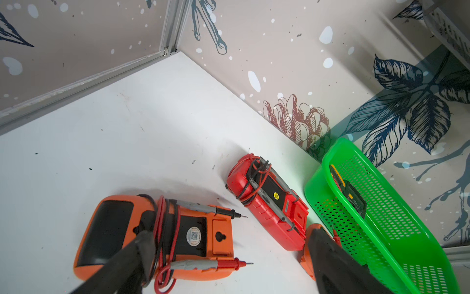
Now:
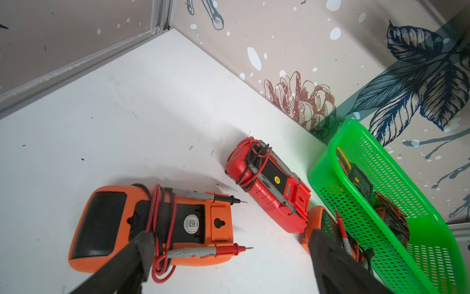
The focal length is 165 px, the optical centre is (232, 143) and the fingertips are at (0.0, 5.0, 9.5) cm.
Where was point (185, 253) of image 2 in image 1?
[187, 265]
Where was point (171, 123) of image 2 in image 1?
[176, 138]
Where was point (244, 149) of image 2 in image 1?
[244, 164]
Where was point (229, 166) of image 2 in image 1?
[230, 181]
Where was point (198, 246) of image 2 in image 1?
[200, 259]
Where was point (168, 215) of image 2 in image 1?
[172, 226]
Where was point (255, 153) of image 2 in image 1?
[256, 169]
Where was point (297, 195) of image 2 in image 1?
[295, 212]
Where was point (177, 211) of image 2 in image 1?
[181, 222]
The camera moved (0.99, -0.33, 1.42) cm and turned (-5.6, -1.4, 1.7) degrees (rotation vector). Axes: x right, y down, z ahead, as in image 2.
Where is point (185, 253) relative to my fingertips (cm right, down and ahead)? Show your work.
Same point in image 1: (187, 265)
Lens distortion: small
Without the rotation = (187, 265) rotated by (5.6, 1.4, -1.7) degrees = (197, 242)
Parallax in x = 197 - 185 = 12 px
Pixels from centre = 197 - 232 = -35 px
Depth = (focal length * move right - pixels from centre * move ahead) / parallax = (165 * 0.99 - (-35) * 1.42) / 12 = (163.35 - (-49.7)) / 12 = 213.05 / 12 = 17.8 cm
Right of the camera ≈ -5.0 cm
Down from the camera ≈ 11.1 cm
From the fingertips = (right, down, depth) - fingertips = (-5.0, 11.1, 17.8) - (0.0, 5.0, 9.5) = (-5.0, 6.1, 8.3) cm
Would closing now pinch that exact spot? no
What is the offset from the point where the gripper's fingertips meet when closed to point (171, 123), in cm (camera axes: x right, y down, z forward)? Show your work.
Same point in image 1: (176, 138)
Lens distortion: small
Without the rotation = (176, 138) rotated by (5.6, 1.4, -1.7) degrees = (180, 123)
Parallax in x = 180 - 171 = 9 px, too small to triangulate
Depth ≈ 30.0 cm
Right of the camera ≈ -10.9 cm
Down from the camera ≈ -3.4 cm
From the fingertips = (right, down, depth) - fingertips = (-10.9, -3.4, 30.0) - (0.0, 5.0, 9.5) = (-10.9, -8.4, 20.5) cm
Would closing now pinch that exact spot? no
